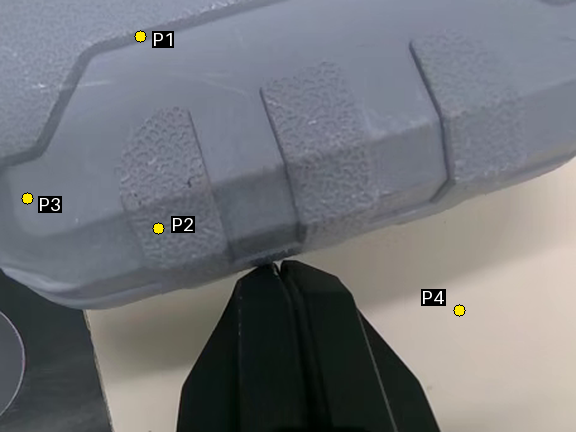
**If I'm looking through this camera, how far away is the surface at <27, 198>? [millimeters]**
69mm

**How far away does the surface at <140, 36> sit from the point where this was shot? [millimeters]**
73mm

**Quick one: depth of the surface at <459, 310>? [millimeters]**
114mm

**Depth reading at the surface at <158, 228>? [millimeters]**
72mm

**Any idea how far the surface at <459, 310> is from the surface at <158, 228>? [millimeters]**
74mm

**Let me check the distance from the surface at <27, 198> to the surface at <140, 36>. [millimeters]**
30mm

